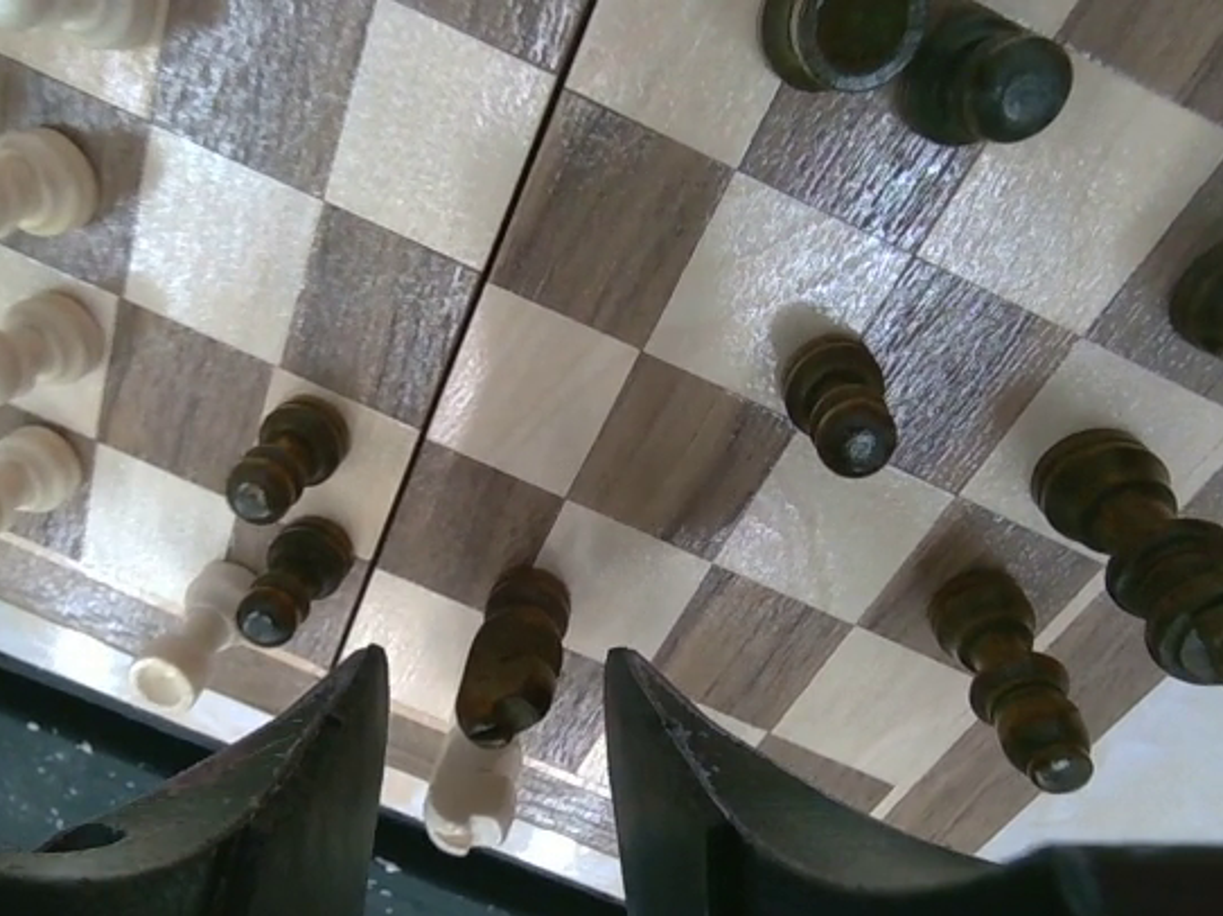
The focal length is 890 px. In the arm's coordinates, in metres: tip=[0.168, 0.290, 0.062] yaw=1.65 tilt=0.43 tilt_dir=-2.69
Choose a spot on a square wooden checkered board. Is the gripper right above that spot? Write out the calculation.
Square wooden checkered board: pixel (535, 231)
Spot straight below the gripper: (496, 668)
Offset right in the picture ≈ 0.001 m
Offset up in the picture ≈ 0.067 m
Picture right, in the arm's axes = (cos(yaw), sin(yaw)) = (cos(1.65), sin(1.65)) = (-0.079, 0.997)
Picture up, in the arm's axes = (-sin(yaw), cos(yaw)) = (-0.997, -0.079)
Move = offset right × picture right + offset up × picture up = 0.001 × (-0.079, 0.997) + 0.067 × (-0.997, -0.079) = (-0.067, -0.004) m
Goal = tip + move = (0.168, 0.290) + (-0.067, -0.004) = (0.101, 0.286) m
Distance to move = √((-0.067)² + (-0.004)²) = 0.067 m
Lined up (within 0.02 m)? 0.067 ≥ 0.02, so no
